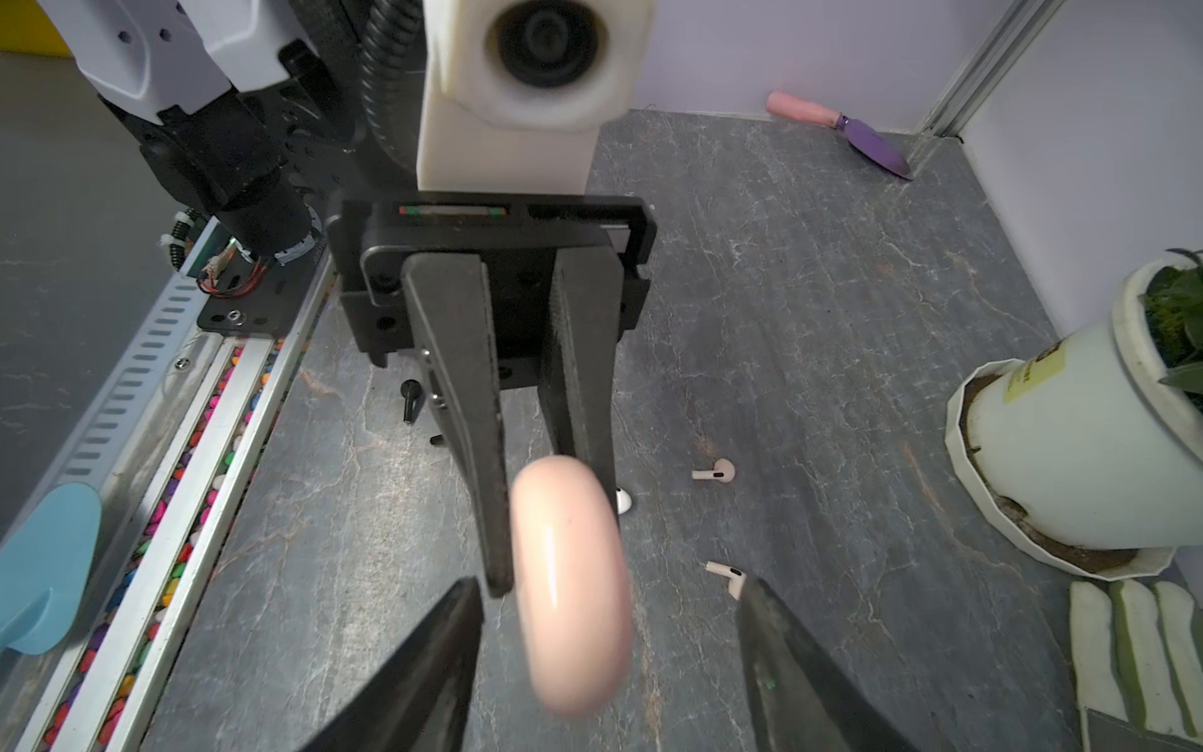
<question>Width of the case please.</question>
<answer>Somewhere near 1 in.</answer>
